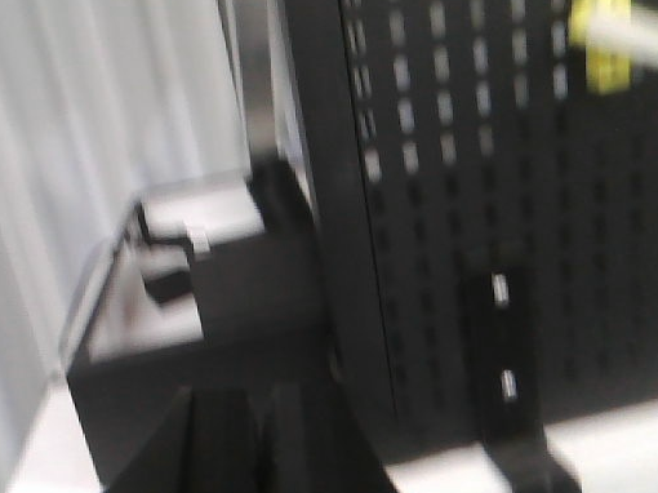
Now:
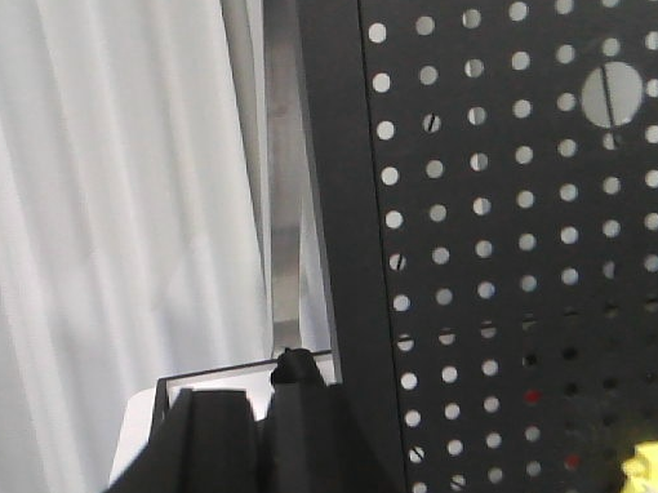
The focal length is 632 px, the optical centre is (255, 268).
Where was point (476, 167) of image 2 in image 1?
out of view
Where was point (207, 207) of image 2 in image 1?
[180, 57]
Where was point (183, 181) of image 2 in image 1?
[154, 29]
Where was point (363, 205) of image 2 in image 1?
out of view
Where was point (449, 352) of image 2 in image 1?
out of view
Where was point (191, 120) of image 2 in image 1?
out of view
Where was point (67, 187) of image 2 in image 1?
[35, 43]
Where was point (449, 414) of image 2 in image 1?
out of view
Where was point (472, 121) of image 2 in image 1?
out of view
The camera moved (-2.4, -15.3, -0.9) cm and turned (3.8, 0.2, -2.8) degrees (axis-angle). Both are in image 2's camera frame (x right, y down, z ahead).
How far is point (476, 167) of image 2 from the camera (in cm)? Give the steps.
Match in image 1: out of view, so can't triangulate
Depth ≈ 23.1 cm
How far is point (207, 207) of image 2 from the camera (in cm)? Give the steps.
Match in image 1: (180, 57)
Lens distortion: small
Corrected for the turn = (180, 57) rotated by (-3.8, -0.2, 2.8) degrees = (188, 99)
Disparity in y = 99 - 207 = -108 px
Pixels from centre = 99 - 268 = -169 px
Depth = (focal length × move down - pixels from centre × move ahead) / disparity = (632 × (-15.3) - (-169) × (-0.9)) / (-108) = (-9669.6 - 152.1) / (-108) = -9821.7 / (-108) = 90.9 cm
